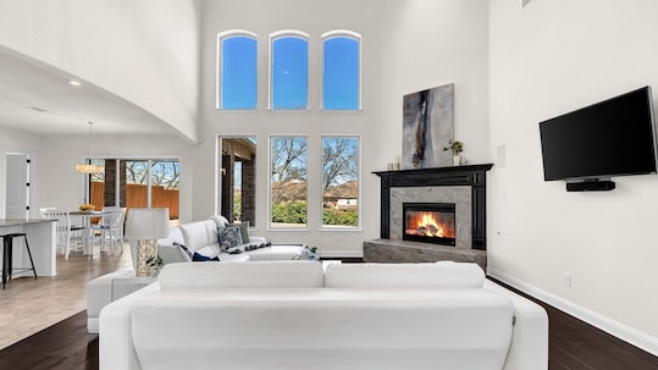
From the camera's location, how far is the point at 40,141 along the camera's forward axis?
817 cm

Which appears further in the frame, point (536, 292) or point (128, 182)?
point (128, 182)

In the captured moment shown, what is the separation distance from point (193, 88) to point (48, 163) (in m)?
3.93

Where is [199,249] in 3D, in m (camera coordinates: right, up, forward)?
(-1.75, -0.88, 5.00)

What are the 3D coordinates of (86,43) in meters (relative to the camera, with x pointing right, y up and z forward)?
(-2.41, 1.40, 3.70)

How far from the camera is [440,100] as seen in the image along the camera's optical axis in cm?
659

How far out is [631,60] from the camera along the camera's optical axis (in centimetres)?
327

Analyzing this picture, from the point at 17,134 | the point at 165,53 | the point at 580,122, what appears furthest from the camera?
the point at 17,134

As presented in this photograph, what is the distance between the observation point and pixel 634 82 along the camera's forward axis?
3238 mm

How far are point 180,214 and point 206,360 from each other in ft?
21.5

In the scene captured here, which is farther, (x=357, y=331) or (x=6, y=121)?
(x=6, y=121)

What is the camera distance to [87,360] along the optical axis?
273cm

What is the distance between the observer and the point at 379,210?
7634 mm

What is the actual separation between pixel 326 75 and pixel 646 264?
20.9 feet

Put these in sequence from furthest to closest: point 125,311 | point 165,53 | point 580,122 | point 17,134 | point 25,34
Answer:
point 17,134 > point 165,53 > point 580,122 > point 25,34 > point 125,311

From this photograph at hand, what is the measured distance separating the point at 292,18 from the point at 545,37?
5094 mm

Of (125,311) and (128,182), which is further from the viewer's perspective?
(128,182)

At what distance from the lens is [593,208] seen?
366cm

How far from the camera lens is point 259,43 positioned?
7961 mm

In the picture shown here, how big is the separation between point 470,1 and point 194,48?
5.11 m

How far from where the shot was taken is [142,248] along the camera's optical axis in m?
3.38

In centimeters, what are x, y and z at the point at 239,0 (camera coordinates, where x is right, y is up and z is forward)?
(-187, 386, 791)

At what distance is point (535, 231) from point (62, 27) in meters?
5.48
